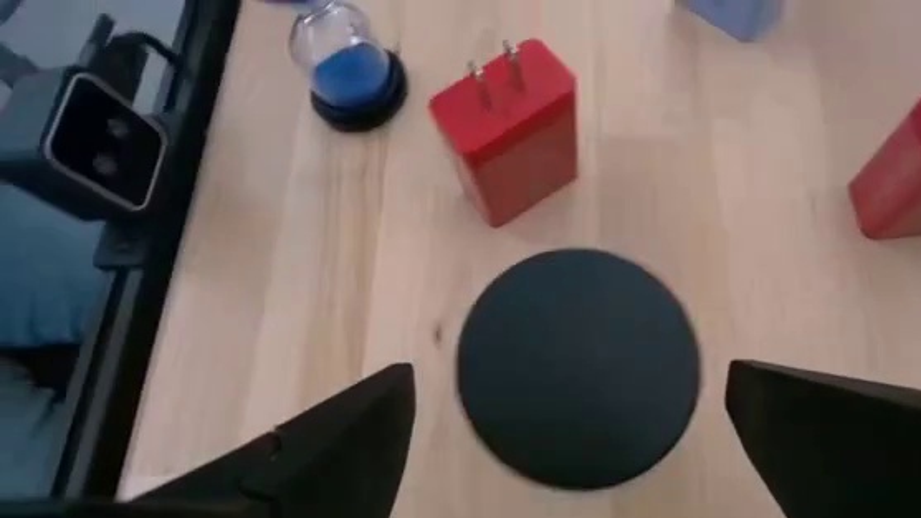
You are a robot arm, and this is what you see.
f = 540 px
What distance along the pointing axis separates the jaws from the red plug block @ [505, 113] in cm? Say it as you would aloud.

Nine centimetres.

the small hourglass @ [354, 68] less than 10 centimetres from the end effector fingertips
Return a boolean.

False

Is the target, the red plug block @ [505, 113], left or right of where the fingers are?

Left.

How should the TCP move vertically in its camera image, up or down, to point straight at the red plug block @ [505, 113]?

Up.

